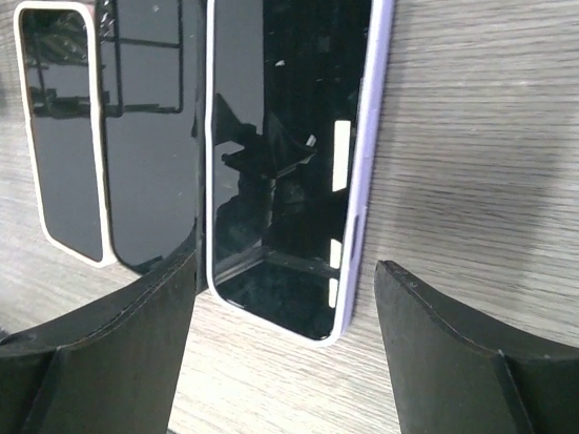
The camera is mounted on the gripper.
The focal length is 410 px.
200 millimeters: is pixel (415, 362) farther than that from the camera?
=> no
What depth does the camera see pixel (282, 58) at, in mm?
=> Maybe 153 millimeters.
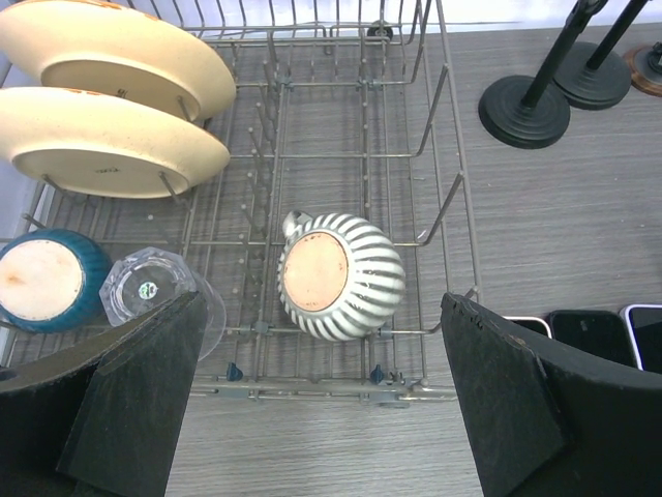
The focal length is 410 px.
88 millimeters: is pixel (68, 383) farther than that from the camera?
=> no
What depth does the camera see pixel (537, 222) at, in mm?
=> Maybe 459 millimeters.
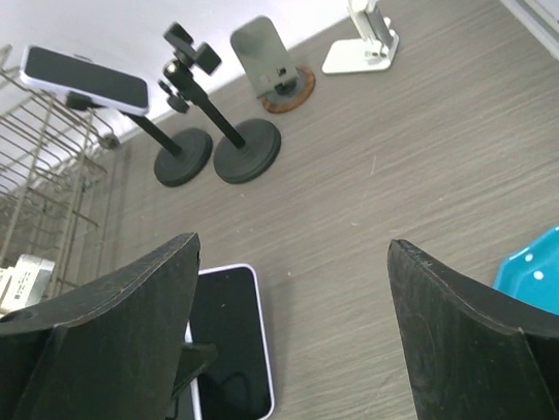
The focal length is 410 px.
500 millimeters: is pixel (122, 241) farther than that from the camera?
=> yes
What depth does the camera see pixel (312, 296) at, in mm?
=> Maybe 445 millimeters.
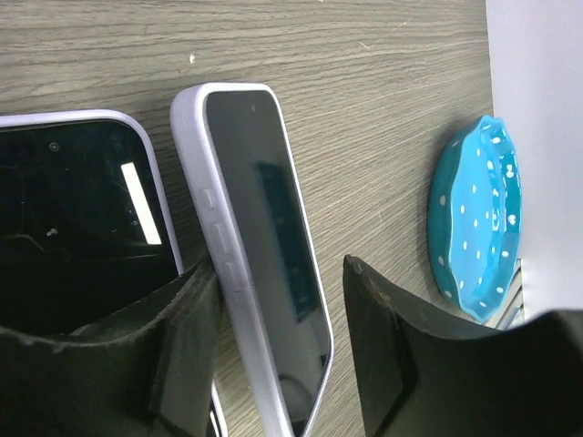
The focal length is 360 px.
300 millimeters: is pixel (235, 322) farther than that from the camera?
=> no
What depth does the camera see pixel (233, 99) at, in mm?
=> Maybe 130 millimeters.
